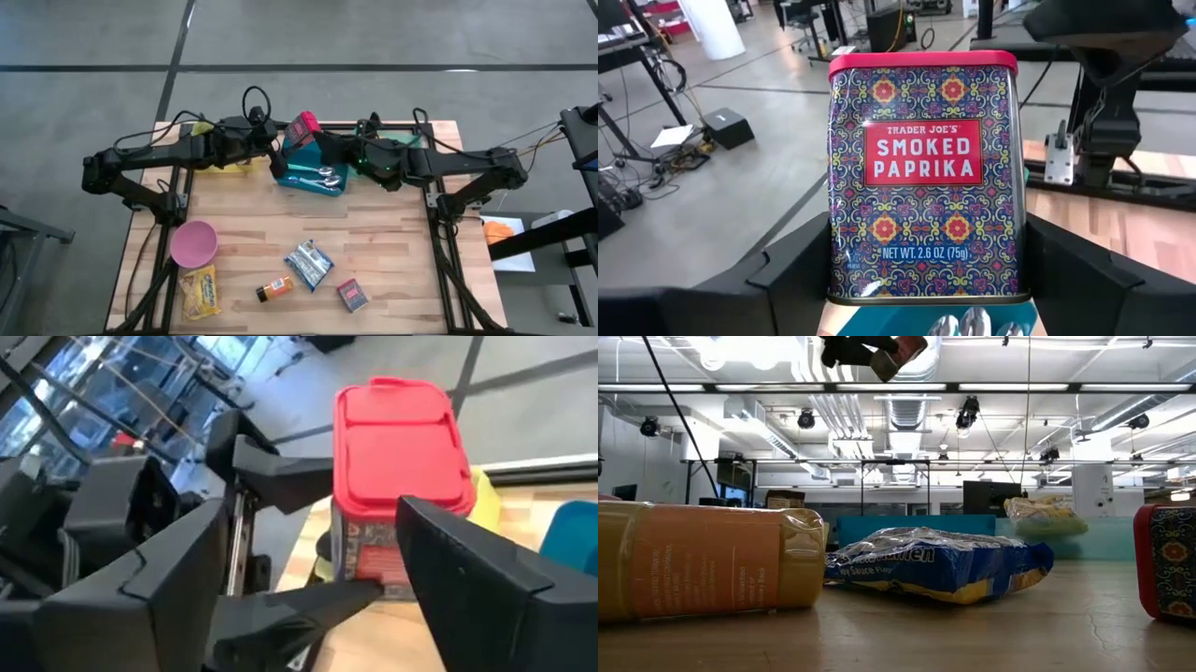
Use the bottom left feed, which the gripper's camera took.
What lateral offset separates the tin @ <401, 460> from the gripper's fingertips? Centering the tool tip on the tin @ <401, 460> calls for a sideways translation of 3.2 cm to the right.
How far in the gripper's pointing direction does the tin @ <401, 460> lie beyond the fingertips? Counting only the direction the gripper points, the tin @ <401, 460> is ahead of the jaw tips by 3.8 cm.
